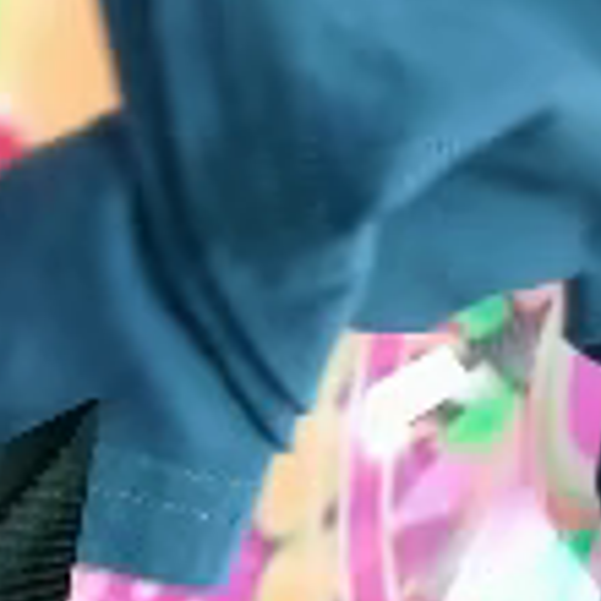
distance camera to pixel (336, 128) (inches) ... 10
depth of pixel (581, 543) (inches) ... 19
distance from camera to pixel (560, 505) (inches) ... 19
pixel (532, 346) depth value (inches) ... 17
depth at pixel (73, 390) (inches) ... 11
